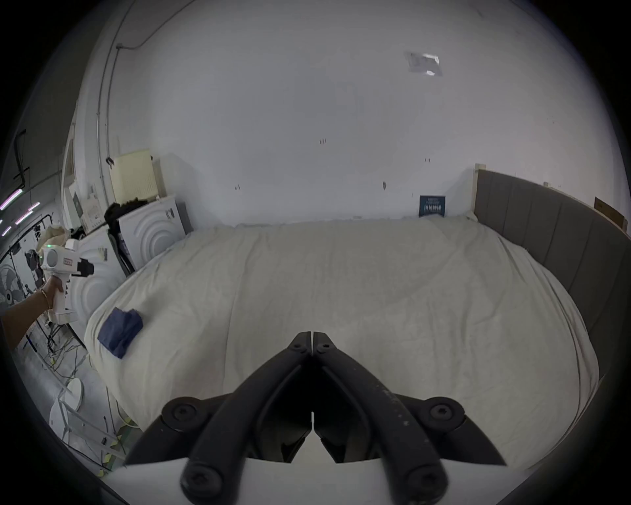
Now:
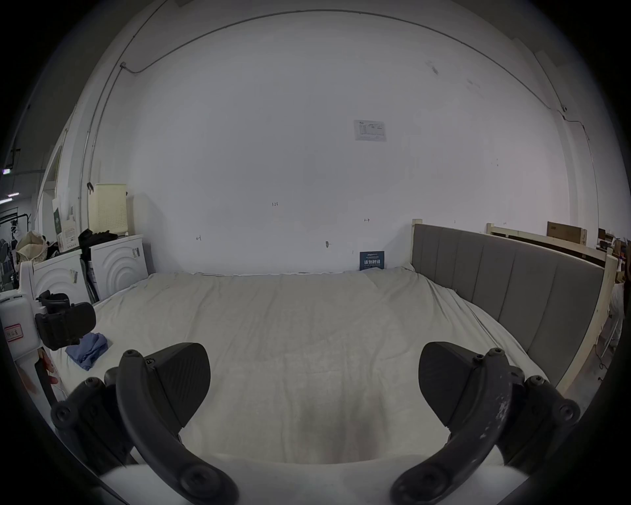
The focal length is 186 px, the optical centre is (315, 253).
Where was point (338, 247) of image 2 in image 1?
[397, 189]
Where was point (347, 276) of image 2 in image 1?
[410, 222]
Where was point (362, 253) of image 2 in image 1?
[422, 198]
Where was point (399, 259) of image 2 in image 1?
[461, 207]
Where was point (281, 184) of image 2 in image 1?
[328, 119]
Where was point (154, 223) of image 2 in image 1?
[186, 180]
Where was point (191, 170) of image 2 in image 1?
[220, 118]
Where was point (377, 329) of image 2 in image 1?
[460, 286]
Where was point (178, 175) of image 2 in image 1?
[207, 126]
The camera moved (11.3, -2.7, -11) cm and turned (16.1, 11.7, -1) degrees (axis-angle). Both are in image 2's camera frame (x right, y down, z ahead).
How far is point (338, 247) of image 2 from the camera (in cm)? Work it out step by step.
Same point in image 1: (397, 189)
Lens distortion: too large to triangulate
Estimated depth ≈ 125.1 cm
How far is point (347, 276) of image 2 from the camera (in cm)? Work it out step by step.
Same point in image 1: (410, 222)
Lens distortion: too large to triangulate
Estimated depth ≈ 108.3 cm
